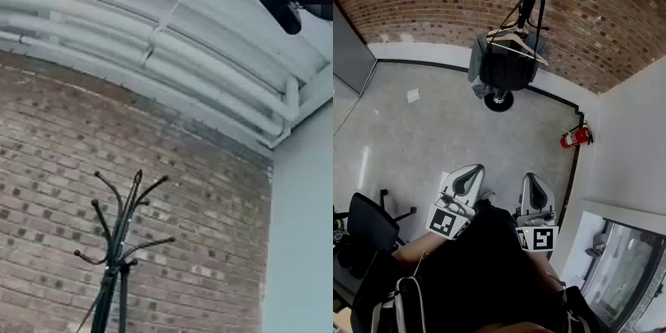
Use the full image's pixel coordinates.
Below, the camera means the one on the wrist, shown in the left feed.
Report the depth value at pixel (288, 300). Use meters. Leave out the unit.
1.00
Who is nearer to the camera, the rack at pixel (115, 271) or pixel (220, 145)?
rack at pixel (115, 271)
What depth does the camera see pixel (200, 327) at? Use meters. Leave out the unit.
0.96
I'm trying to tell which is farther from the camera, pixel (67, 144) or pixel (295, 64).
pixel (295, 64)
